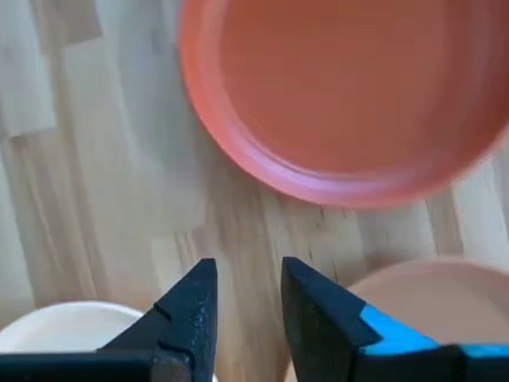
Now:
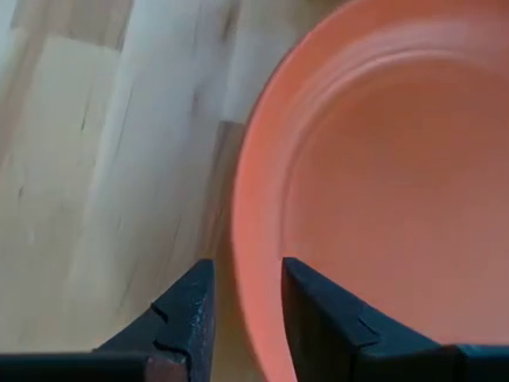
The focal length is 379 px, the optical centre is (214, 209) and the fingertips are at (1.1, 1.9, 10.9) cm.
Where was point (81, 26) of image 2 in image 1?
[76, 32]
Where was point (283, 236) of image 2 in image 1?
[237, 111]
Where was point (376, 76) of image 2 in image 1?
out of view
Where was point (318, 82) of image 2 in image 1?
out of view
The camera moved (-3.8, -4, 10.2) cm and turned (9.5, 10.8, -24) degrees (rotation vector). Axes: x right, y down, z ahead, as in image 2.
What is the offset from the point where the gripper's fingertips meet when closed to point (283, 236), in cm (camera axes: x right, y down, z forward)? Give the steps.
Same point in image 1: (237, 111)
Lens distortion: small
With the camera's turn undone = (237, 111) rotated by (-9.5, -10.8, 24) degrees = (192, 177)
Shift in x = 192 - 283 = -91 px
Pixels from centre = 192 - 214 = -22 px
Depth = (focal length · move right - pixels from centre · move ahead) / shift = (379 · (-3.8) - (-22) · 10.2) / (-91) = (-1440.2 - (-224.4)) / (-91) = -1215.8 / (-91) = 13.4 cm
Right of the camera = (x - centre x) · depth / focal length = (283 - 214) · 13.4 / 379 = 2.4 cm
Down from the camera = (y - centre y) · depth / focal length = (236 - 209) · 13.4 / 379 = 1.0 cm
Offset = (right, down, depth) - fingertips = (2.4, 1.0, 13.4) - (1.1, 1.9, 10.9) = (1.3, -0.9, 2.5) cm
Between the fingers? no
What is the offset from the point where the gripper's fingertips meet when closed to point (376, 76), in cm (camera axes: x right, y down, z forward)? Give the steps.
Same point in image 1: out of view, so can't triangulate
Depth by eye ≈ 15.1 cm
Right of the camera = (x - centre x) · depth / focal length = (376 - 214) · 15.1 / 379 = 6.5 cm
Down from the camera = (y - centre y) · depth / focal length = (76 - 209) · 15.1 / 379 = -5.3 cm
Offset = (right, down, depth) - fingertips = (6.5, -5.3, 15.1) - (1.1, 1.9, 10.9) = (5.4, -7.2, 4.2) cm
Between the fingers? no
